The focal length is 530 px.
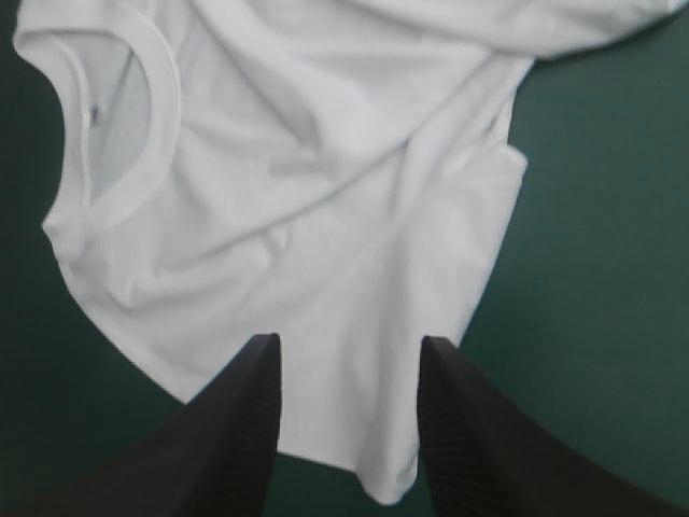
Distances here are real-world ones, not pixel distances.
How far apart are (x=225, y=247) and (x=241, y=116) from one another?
0.086m

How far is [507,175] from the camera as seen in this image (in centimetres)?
30.7

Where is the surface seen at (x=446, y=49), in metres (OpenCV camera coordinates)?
(0.062, -0.111, 0.322)

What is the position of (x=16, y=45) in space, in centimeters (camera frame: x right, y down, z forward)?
(-24.5, -14.0, 40.2)

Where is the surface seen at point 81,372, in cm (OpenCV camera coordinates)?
(-17.8, 9.4, 36.3)

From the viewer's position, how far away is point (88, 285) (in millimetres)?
361

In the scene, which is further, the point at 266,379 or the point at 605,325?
the point at 605,325

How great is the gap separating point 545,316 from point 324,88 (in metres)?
0.190

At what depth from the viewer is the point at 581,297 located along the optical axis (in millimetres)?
294

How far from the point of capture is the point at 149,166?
1.180ft

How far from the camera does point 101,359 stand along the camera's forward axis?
360 mm

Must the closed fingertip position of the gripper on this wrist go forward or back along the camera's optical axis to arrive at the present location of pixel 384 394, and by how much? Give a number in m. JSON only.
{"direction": "forward", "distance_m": 0.168}

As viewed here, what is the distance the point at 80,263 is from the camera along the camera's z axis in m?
0.364

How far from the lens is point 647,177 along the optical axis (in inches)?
11.53

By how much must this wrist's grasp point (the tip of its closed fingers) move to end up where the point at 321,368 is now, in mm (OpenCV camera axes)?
(-15, 47, 189)

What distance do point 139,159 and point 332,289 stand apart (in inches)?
6.36

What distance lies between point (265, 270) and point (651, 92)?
0.243 metres

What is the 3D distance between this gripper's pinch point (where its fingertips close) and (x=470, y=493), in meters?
0.047

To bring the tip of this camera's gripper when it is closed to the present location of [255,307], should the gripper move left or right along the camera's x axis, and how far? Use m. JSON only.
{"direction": "left", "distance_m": 0.056}

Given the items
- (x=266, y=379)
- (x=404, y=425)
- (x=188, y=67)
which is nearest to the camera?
(x=266, y=379)

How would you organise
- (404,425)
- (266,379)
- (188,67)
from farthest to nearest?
(188,67) → (404,425) → (266,379)

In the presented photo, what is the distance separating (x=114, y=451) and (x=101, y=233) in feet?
0.474

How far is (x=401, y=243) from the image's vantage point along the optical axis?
30.4cm

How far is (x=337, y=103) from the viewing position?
33.5 cm

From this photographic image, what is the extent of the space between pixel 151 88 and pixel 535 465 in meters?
0.360

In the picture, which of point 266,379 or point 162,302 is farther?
point 162,302

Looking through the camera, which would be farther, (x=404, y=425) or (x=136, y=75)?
(x=136, y=75)
